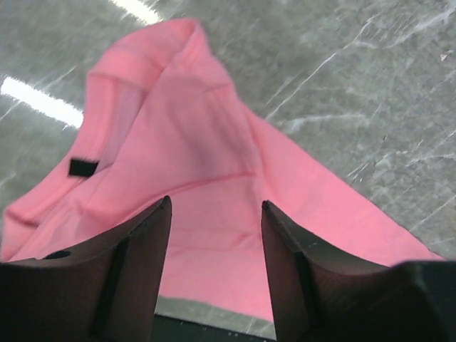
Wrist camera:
Straight-line range from the fingertips to the pink cloth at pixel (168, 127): 0.12 metres.
